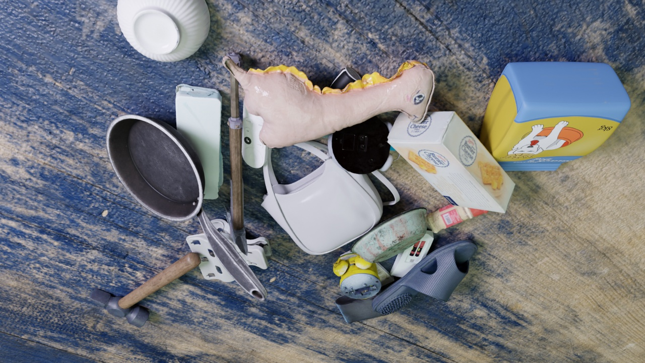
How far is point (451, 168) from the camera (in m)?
0.700
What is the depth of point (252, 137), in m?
0.720
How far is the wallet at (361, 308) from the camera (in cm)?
105.6
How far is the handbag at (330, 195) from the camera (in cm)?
79.5
